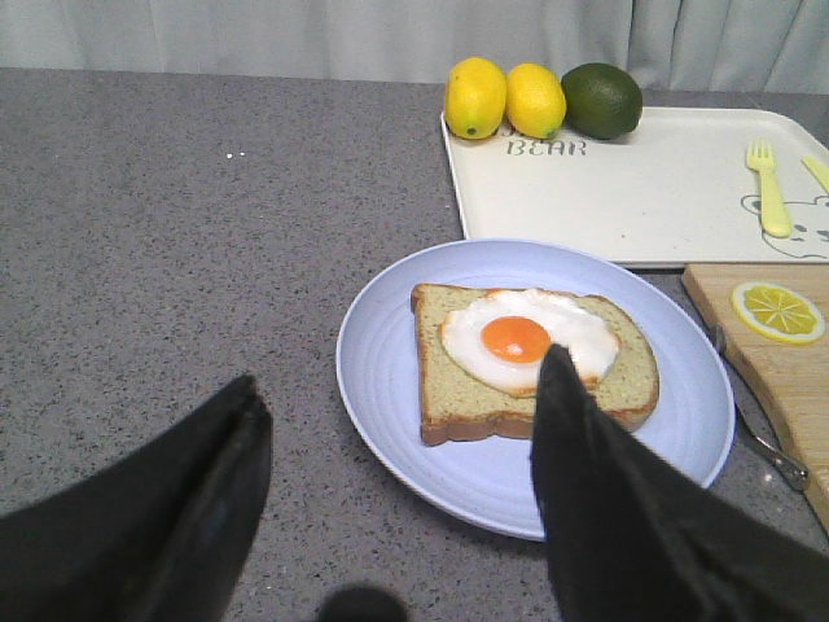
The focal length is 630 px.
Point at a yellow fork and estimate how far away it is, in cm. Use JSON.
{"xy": [771, 189], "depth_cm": 56.9}
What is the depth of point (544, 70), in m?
0.629
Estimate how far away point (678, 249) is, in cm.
50.9
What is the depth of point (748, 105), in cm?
74.5
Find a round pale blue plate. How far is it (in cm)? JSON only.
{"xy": [389, 389], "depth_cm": 37.4}
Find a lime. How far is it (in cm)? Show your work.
Pixel: (601, 100)
Opposite edges: (599, 63), (607, 139)
Apparent size = √((607 - 599)² + (139 - 63)²) = 76 px
True size ≈ 7.4 cm
Depth = focal length × true size / apparent size = 630 × 7.4 / 76 = 61.3 cm
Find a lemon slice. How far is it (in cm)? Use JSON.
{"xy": [776, 311], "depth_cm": 43.0}
